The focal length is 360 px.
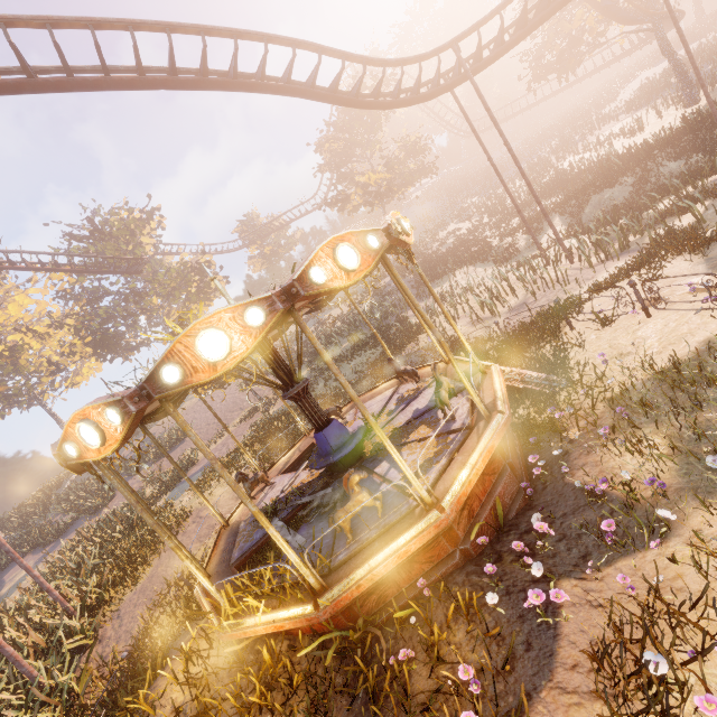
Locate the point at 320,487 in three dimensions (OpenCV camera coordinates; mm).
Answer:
(-855, 2950, 8172)

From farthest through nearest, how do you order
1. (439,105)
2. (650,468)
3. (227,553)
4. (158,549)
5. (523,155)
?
1. (439,105)
2. (523,155)
3. (158,549)
4. (227,553)
5. (650,468)

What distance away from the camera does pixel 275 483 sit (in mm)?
10109

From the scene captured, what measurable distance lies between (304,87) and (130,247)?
2896cm

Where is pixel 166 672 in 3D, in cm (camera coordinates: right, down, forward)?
(-336, 550, 627)

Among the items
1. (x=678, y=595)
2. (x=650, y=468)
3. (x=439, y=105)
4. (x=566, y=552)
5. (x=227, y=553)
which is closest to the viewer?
(x=678, y=595)

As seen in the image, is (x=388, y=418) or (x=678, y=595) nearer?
(x=678, y=595)

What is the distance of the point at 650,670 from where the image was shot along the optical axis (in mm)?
3113

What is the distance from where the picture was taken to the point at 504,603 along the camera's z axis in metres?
4.52

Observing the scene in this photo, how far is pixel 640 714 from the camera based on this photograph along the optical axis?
2967mm

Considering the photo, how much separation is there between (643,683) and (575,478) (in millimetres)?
3597

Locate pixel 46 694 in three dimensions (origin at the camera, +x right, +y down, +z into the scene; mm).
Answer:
(-7275, 7824, 8359)

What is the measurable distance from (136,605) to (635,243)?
796 inches

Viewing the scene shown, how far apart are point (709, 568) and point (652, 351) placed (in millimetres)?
4391

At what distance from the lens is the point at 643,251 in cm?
1239

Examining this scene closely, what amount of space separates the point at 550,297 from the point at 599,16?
23003 mm

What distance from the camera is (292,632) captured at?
569 centimetres

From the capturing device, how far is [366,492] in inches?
212

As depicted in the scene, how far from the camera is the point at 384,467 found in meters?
7.09

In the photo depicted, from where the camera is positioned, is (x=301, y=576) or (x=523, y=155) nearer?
(x=301, y=576)

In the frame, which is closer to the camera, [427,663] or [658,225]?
[427,663]

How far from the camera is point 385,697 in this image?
14.1ft

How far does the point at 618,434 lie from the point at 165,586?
12.0 metres
